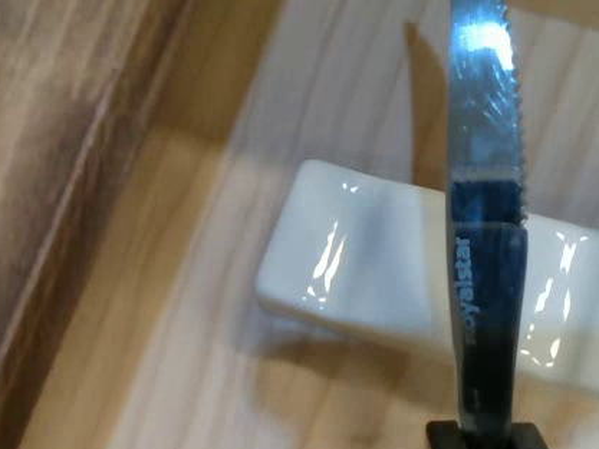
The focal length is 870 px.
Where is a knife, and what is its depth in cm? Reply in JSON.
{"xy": [486, 231], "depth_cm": 15.2}
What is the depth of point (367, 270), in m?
0.230
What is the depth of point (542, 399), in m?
0.235
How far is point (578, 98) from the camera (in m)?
0.243
